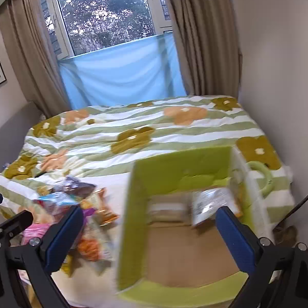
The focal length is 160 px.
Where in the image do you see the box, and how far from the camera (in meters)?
[173, 245], 0.318 meters

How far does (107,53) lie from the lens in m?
1.271

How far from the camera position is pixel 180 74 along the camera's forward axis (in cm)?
141.6

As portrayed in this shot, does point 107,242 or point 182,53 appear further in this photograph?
point 182,53

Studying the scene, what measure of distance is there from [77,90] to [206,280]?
185.8cm

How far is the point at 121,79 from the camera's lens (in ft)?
4.779

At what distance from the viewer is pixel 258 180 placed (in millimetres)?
581

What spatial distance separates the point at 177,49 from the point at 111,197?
1234mm

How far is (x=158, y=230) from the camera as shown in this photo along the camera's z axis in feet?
1.165

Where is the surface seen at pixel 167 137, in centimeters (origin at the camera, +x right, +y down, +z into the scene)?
(7.9, -9.9, 92.2)

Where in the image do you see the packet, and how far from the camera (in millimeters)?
[209, 201], 308 millimeters

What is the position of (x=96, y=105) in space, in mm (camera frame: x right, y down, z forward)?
(-637, -554, 1624)

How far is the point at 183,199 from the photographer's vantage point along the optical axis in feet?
1.227

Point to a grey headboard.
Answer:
[2,142]

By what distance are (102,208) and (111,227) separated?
62 mm

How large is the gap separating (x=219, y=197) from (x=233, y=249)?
0.250m

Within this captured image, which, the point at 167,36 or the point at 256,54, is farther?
the point at 167,36

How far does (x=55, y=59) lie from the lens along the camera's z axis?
3.845ft

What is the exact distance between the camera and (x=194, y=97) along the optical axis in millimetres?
1279

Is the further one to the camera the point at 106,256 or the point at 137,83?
the point at 137,83
